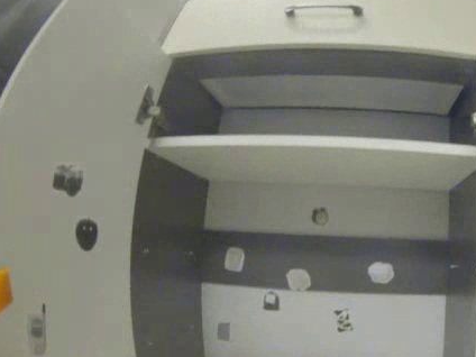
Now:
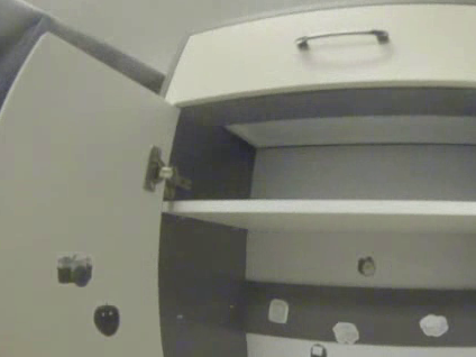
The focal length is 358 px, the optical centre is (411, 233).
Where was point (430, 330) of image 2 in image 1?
[377, 277]
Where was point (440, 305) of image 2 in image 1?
[387, 254]
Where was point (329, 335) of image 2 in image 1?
[282, 282]
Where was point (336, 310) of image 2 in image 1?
[290, 257]
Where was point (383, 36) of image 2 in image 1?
[358, 10]
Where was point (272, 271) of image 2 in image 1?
[230, 221]
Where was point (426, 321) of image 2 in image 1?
[373, 268]
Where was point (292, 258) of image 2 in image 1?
[250, 209]
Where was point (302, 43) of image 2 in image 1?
[290, 11]
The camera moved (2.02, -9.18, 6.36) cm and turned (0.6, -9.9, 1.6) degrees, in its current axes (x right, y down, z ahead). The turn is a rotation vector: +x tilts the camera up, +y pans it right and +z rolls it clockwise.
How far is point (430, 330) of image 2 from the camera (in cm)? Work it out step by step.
In image 1: (377, 277)
Lens distortion: too large to triangulate
Depth by eye ≈ 62.4 cm
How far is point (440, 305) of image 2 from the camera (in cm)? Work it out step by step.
In image 1: (387, 254)
Lens distortion: too large to triangulate
Depth by eye ≈ 62.9 cm
